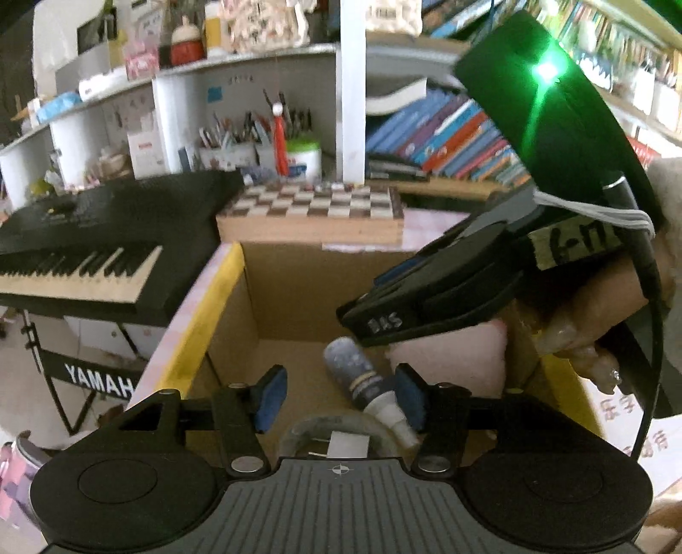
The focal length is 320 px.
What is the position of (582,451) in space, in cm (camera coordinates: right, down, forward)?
(5.7, 3.7, 5.2)

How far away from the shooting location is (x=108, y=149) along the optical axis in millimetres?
689

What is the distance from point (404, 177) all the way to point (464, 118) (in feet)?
0.600

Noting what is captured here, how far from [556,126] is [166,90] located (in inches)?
29.31

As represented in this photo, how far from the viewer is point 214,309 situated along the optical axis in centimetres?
20.4

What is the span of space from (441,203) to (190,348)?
55.3 cm

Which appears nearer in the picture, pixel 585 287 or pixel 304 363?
pixel 585 287

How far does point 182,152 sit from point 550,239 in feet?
2.513

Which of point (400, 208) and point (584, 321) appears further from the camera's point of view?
point (400, 208)

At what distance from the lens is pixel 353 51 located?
40.1 centimetres

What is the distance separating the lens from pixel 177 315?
351mm

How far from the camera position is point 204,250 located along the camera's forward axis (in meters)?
0.443

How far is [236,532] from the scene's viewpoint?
0.040m

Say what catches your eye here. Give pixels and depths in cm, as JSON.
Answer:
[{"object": "black Yamaha keyboard", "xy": [94, 243], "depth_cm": 44.6}, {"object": "chessboard", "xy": [316, 205], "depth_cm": 47.4}, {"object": "bottle", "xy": [362, 379], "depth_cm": 25.0}, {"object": "cardboard box", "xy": [281, 294], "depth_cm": 28.0}, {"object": "white charger block", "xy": [348, 445], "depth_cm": 20.7}]

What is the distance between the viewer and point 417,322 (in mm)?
111

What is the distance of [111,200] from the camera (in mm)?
527

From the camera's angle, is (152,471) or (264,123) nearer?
(152,471)

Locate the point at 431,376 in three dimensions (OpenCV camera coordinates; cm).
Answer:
(6.8, 6.2, 23.0)
